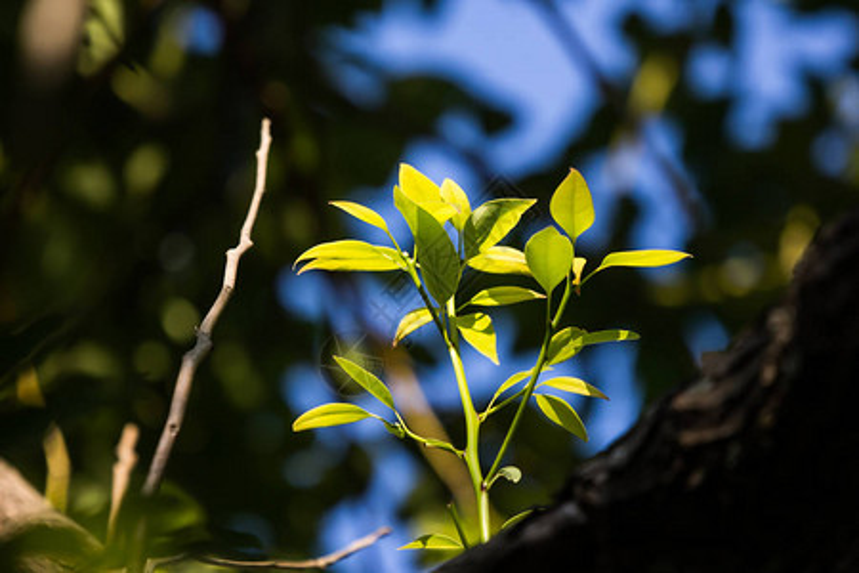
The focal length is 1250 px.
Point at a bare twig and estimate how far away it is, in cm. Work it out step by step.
Position in the image: (209, 325)
Edges: (147, 493), (270, 123)
Apparent size = sqrt((270 - 147)^2 + (493 - 123)^2) = 390 px
Actual size ≈ 19.9 cm
Depth = focal length * actual size / apparent size = 1250 * 19.9 / 390 = 63.8 cm
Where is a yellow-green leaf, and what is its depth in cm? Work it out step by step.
Position in the image: (350, 256)
Edges: (298, 256), (401, 258)
Apparent size = sqrt((401 - 298)^2 + (258 - 256)^2) = 103 px
Actual size ≈ 5.4 cm
Depth = focal length * actual size / apparent size = 1250 * 5.4 / 103 = 65.5 cm
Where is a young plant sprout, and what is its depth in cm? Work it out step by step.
Position in the image: (468, 318)
Edges: (445, 547), (495, 199)
Apparent size = sqrt((495 - 445)^2 + (547 - 199)^2) = 352 px
Actual size ≈ 18.3 cm
Depth = focal length * actual size / apparent size = 1250 * 18.3 / 352 = 65.0 cm
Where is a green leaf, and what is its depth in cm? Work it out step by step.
Position in the image: (432, 249)
Edges: (396, 188), (451, 295)
Apparent size = sqrt((451 - 396)^2 + (295 - 188)^2) = 120 px
Actual size ≈ 6.2 cm
Depth = focal length * actual size / apparent size = 1250 * 6.2 / 120 = 64.6 cm
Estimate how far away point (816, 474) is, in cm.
51.2
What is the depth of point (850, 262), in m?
0.497
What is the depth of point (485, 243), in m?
0.657
